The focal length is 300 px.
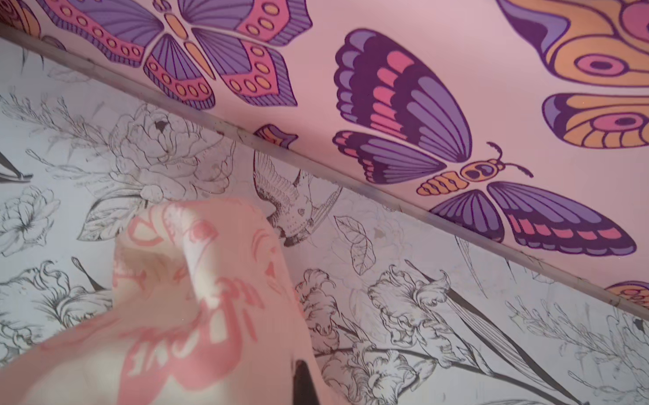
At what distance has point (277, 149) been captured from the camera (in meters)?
0.366

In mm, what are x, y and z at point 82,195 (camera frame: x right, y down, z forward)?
(-240, -7, 267)

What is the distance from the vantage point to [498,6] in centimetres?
21.9

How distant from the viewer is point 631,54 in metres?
0.226

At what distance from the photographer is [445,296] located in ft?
1.125

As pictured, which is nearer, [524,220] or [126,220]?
[126,220]

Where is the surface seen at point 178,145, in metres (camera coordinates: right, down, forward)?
(-0.165, -0.060, 0.318)

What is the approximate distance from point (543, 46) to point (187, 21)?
0.962ft

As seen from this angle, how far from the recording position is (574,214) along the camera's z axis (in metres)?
0.349

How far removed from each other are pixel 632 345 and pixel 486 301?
0.185 meters

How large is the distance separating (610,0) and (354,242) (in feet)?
0.805

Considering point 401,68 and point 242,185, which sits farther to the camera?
point 242,185

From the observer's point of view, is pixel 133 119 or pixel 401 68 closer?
pixel 401 68

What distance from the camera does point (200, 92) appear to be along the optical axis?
0.340 metres

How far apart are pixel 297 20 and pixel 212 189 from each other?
17.1 cm

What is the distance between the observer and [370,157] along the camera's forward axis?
1.171 feet

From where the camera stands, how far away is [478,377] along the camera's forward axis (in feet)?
1.042

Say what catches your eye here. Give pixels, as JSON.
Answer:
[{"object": "hood", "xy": [186, 299]}]
